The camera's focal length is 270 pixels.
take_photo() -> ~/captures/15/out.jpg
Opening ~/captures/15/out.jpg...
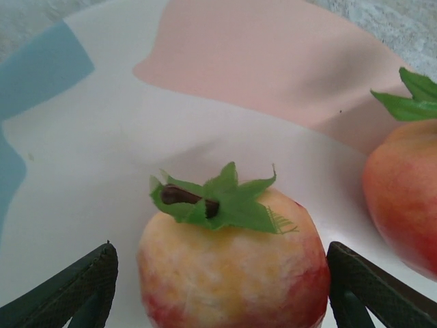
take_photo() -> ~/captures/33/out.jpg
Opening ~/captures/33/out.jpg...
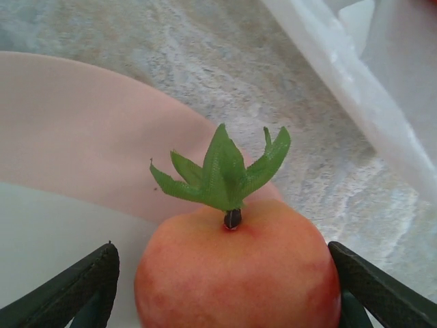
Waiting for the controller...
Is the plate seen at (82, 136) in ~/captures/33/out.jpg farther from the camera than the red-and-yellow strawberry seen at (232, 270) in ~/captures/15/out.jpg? Yes
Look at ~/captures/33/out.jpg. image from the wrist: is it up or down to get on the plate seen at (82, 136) up
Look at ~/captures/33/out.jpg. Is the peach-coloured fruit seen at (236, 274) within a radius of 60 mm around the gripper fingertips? Yes
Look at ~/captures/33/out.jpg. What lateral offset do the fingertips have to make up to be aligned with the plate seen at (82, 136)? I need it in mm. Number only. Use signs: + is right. -54
